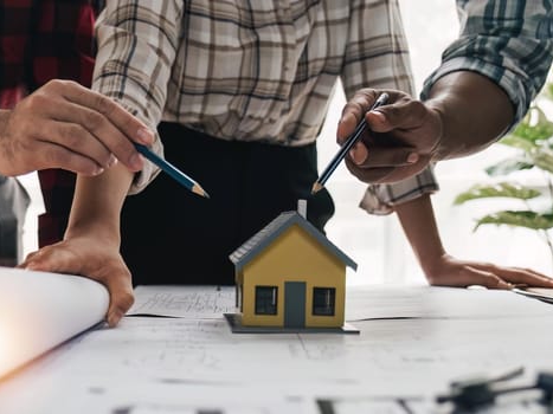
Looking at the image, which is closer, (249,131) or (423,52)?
(249,131)

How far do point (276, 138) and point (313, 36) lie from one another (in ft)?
0.63

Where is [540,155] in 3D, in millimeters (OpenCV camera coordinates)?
(963, -188, 2311)

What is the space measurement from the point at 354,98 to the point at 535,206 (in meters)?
1.92

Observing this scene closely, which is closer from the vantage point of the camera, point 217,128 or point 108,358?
point 108,358

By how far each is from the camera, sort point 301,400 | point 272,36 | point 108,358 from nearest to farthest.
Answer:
point 301,400, point 108,358, point 272,36

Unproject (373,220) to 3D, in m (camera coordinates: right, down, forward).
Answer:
(0.43, 0.06, 2.76)

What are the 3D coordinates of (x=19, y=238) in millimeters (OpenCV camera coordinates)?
(-527, 64, 1237)

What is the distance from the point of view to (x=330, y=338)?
589mm

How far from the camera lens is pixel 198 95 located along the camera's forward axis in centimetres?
102

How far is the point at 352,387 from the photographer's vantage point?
0.42 m

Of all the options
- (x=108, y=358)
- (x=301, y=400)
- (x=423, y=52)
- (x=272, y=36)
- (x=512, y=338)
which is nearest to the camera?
(x=301, y=400)

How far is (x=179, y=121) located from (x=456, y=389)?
75 centimetres

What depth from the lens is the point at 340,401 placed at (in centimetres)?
39

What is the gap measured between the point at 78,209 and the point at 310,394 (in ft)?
1.79

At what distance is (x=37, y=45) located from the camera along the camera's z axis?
108 cm

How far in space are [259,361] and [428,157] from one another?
0.55m

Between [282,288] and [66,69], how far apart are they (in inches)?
26.5

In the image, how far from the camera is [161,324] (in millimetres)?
633

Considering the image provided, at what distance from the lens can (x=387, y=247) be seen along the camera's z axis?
2.76 m

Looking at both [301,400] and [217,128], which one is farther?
[217,128]

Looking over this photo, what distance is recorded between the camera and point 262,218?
1.10 meters

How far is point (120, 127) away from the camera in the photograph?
2.11 feet
